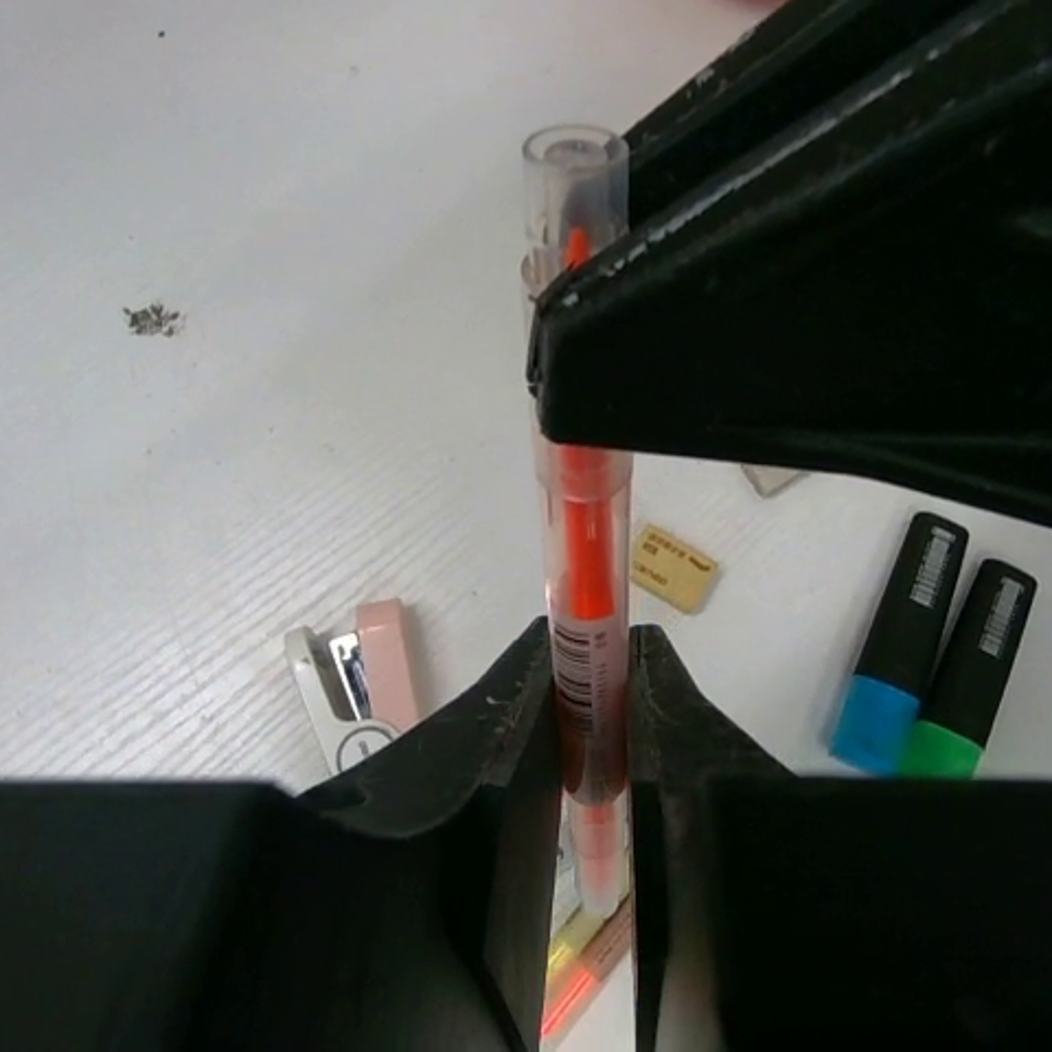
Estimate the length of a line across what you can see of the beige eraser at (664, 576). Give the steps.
True size ≈ 2.4 cm
Endpoints: (654, 595), (685, 542)
Apparent size = √((685 - 654)² + (595 - 542)²) = 61 px
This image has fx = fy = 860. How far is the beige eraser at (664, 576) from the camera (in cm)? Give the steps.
Depth = focal length × true size / apparent size = 860 × 2.4 / 61 = 33.8 cm
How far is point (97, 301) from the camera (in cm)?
33.8
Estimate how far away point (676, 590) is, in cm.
32.5
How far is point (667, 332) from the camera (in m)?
0.069
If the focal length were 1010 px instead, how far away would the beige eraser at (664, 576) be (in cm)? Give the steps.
Depth = focal length × true size / apparent size = 1010 × 2.4 / 61 = 39.7 cm
